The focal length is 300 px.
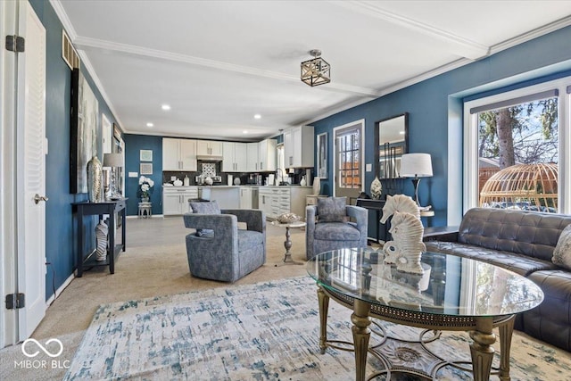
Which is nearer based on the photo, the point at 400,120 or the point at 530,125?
the point at 530,125

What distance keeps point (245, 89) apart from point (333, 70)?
4.89ft

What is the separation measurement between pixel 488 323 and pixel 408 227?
62 cm

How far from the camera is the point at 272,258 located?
392cm

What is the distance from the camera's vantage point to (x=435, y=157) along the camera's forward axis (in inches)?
153

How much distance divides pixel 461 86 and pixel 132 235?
233 inches

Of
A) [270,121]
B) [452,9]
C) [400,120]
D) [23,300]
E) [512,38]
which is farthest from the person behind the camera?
[270,121]

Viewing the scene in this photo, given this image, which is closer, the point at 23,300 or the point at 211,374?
the point at 211,374

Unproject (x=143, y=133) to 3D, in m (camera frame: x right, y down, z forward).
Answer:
(-4.16, -1.67, 8.64)

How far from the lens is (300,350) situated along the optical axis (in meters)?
1.74

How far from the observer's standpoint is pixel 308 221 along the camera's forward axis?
3.77 m

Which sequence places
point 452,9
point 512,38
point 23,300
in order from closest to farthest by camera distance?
point 23,300 < point 452,9 < point 512,38

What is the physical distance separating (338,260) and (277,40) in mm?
2350

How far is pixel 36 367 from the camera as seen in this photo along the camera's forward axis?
1.58 meters

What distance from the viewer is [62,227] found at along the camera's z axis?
2.72 metres

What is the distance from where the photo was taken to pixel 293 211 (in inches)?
266

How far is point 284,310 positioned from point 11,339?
1.72 metres

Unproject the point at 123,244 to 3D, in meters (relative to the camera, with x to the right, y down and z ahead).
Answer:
(-2.37, 0.80, 4.32)

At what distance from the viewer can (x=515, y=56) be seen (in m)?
3.01

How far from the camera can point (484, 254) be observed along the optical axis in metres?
2.42

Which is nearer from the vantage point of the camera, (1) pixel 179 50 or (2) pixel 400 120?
(1) pixel 179 50

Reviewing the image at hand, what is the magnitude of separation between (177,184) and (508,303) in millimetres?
8740

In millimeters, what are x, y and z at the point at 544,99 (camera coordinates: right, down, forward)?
(2634, -925, 3004)
